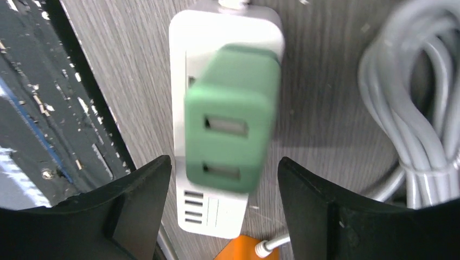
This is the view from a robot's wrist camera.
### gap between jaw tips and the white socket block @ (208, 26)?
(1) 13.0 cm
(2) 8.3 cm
(2)

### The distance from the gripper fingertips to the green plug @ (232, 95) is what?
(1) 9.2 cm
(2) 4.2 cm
(1)

